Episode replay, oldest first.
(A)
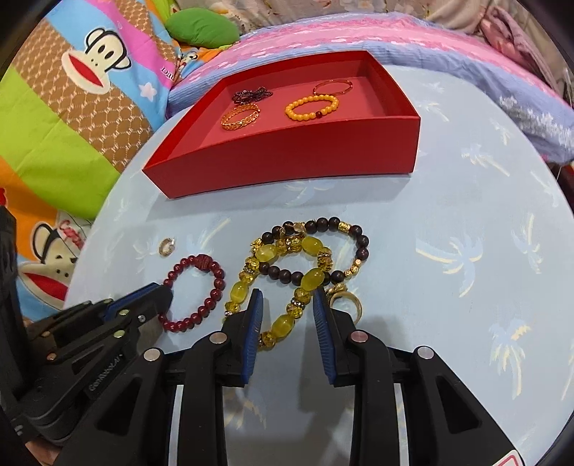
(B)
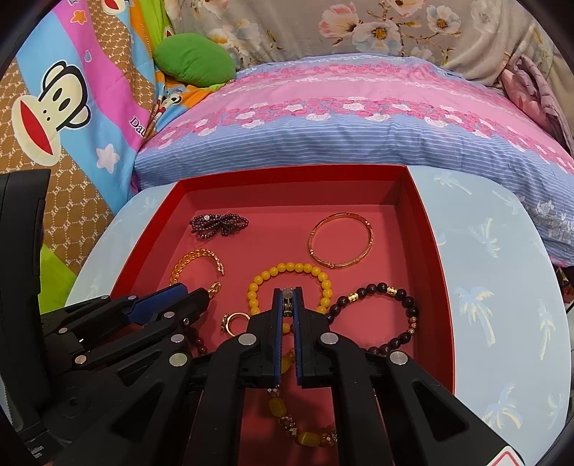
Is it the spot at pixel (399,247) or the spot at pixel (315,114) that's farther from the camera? The spot at pixel (315,114)
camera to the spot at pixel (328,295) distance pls 159 millimetres
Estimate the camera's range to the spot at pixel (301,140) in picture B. 292 millimetres
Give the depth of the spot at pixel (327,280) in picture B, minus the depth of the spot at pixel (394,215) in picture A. 28 millimetres
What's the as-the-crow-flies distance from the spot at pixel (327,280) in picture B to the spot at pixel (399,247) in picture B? 71 millimetres
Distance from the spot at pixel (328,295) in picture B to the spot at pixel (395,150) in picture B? 228 millimetres
